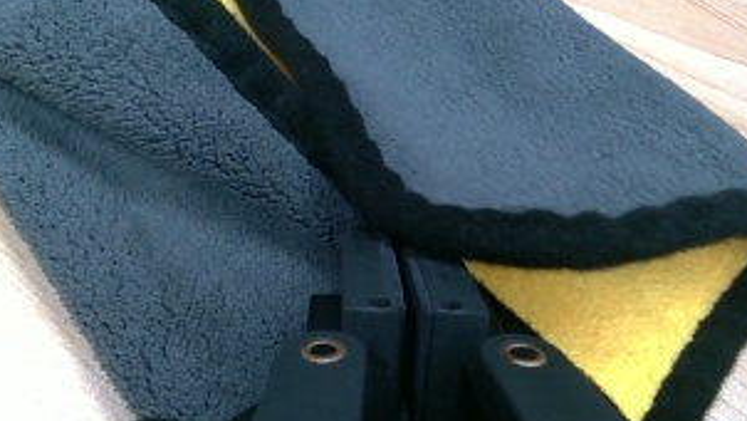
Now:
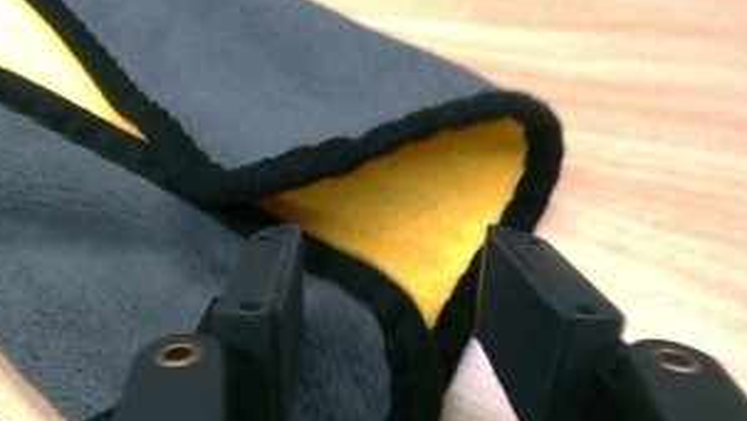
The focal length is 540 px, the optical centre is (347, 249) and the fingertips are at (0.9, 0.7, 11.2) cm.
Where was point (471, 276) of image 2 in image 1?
[673, 382]
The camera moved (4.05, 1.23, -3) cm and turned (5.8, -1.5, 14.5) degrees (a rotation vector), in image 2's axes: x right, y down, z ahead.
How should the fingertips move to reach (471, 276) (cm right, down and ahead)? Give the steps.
Same point in image 1: (673, 382)
Lens distortion: small
With the camera's turn undone = (673, 382) rotated by (-5.8, 1.5, -14.5) degrees = (731, 351)
Disparity in x = 731 − 471 = 260 px
Pixels from centre = 731 − 347 = 384 px
Depth = (focal length × move right − pixels from centre × move ahead) ÷ disparity = (540 × 4.05 − 384 × (-3)) ÷ 260 = (2187 − (-1152)) ÷ 260 = 3339 ÷ 260 = 12.8 cm
Right of the camera = (x − centre x) × depth ÷ focal length = (471 − 347) × 12.8 ÷ 540 = 2.9 cm
Down from the camera = (y − centre y) × depth ÷ focal length = (276 − 249) × 12.8 ÷ 540 = 0.6 cm
Offset = (right, down, depth) − fingertips = (2.9, 0.6, 12.8) − (0.9, 0.7, 11.2) = (2.0, -0.1, 1.6) cm
Is that point where the fingertips would close? maybe
